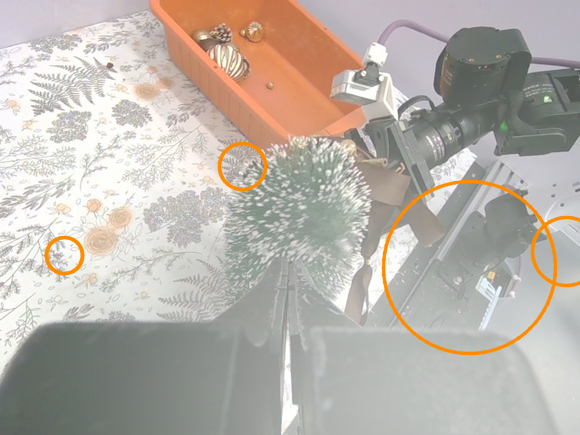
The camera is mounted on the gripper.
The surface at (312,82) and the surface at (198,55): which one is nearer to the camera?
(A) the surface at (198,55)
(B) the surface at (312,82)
(A)
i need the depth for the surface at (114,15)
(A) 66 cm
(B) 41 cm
(A)
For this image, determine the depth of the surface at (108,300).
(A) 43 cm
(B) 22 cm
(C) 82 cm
(A)
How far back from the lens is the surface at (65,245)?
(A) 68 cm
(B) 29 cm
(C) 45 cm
(C)
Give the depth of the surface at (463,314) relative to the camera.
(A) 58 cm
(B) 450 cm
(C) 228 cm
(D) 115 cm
(A)
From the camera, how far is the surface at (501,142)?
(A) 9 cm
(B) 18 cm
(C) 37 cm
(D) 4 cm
(C)
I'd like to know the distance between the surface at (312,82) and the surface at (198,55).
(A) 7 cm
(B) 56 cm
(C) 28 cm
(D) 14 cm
(C)
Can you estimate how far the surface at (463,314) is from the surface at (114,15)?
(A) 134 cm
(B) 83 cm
(B)
